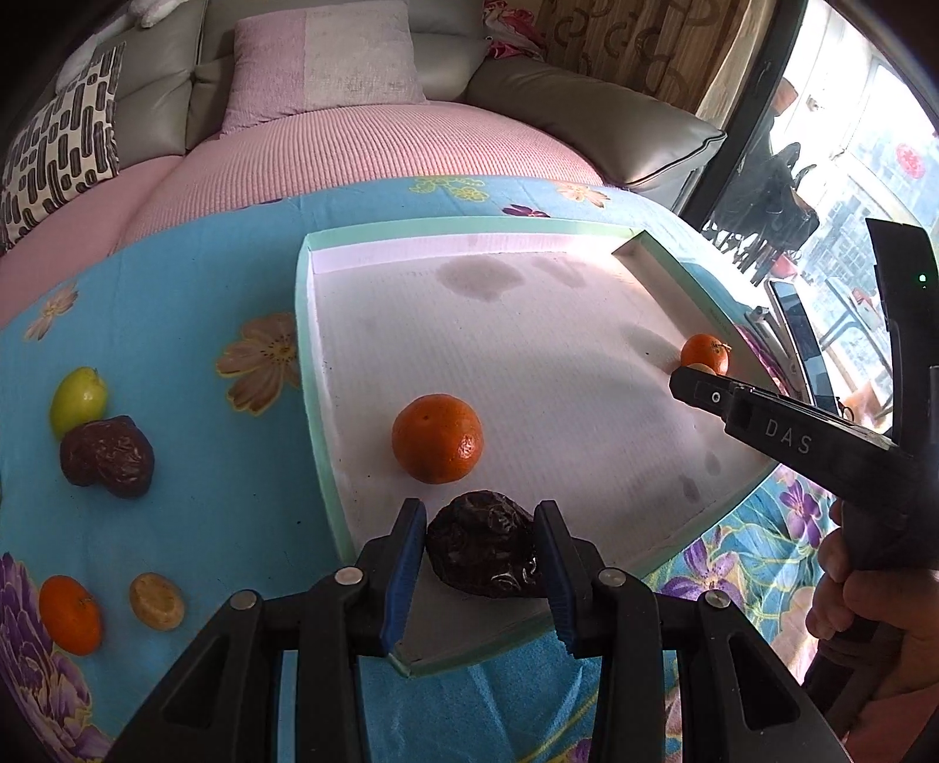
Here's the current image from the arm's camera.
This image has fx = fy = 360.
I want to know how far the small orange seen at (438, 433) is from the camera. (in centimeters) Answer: 13 centimeters.
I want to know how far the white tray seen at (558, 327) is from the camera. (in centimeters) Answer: 22 centimeters.
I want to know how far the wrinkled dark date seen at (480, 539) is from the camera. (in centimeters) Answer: 11 centimeters.
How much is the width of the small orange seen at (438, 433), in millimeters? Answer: 35 millimeters.
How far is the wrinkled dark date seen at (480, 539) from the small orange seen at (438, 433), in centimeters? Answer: 4 centimeters.
